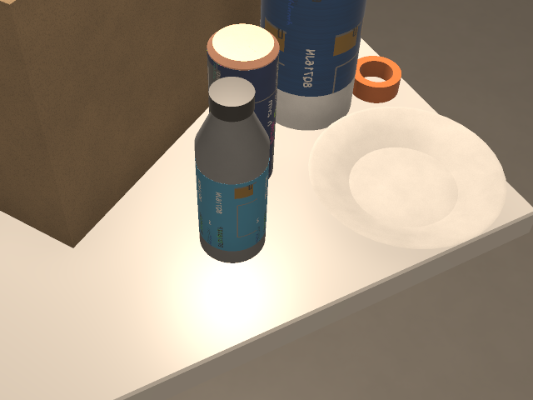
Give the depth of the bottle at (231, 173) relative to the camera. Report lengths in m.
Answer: 0.502m.
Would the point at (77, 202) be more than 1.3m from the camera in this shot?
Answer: No.
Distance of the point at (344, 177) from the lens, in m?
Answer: 0.633m.
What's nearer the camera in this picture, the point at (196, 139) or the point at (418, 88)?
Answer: The point at (196, 139).
